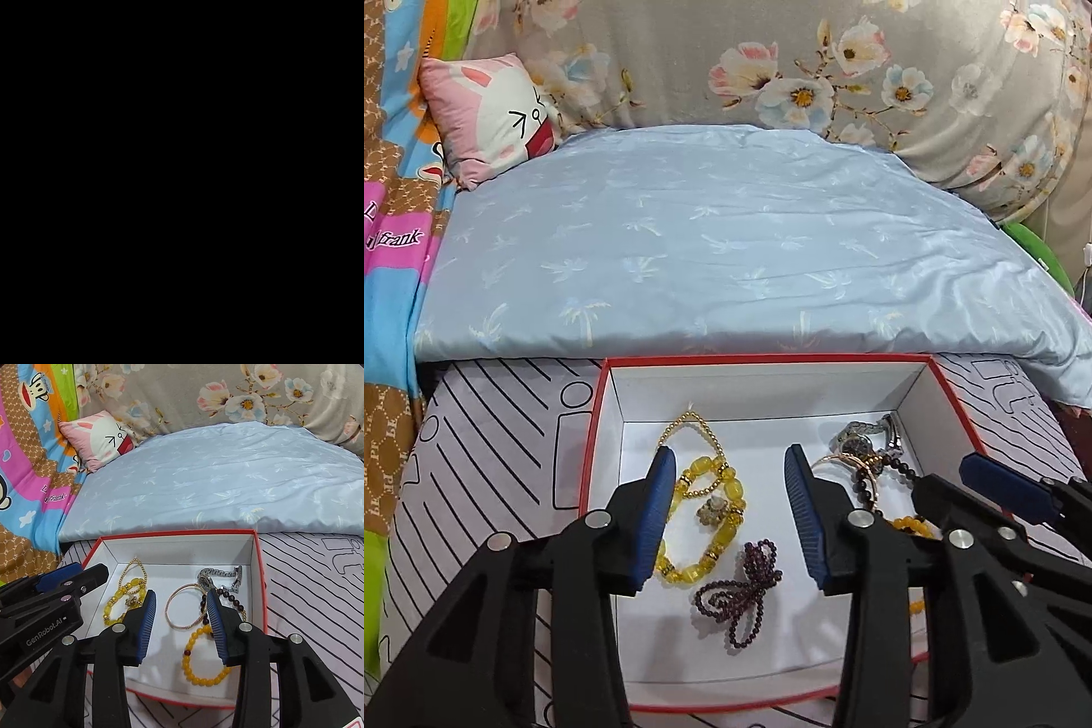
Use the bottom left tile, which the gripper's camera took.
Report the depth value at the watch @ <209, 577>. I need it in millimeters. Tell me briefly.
Seen from the camera, the watch @ <209, 577> lies at a depth of 211 millimeters.
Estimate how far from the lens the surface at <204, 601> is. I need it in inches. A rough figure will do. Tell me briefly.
Relative to the camera, the surface at <204, 601> sits at a depth of 8 inches.
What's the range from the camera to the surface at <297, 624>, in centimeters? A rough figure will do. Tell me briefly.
Looking through the camera, the surface at <297, 624> is about 16 centimeters away.
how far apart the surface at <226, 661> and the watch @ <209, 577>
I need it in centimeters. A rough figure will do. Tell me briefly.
The actual distance between the surface at <226, 661> and the watch @ <209, 577> is close to 15 centimeters.
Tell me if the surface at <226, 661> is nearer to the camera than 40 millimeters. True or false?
False.
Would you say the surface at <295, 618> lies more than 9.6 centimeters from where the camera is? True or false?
True.
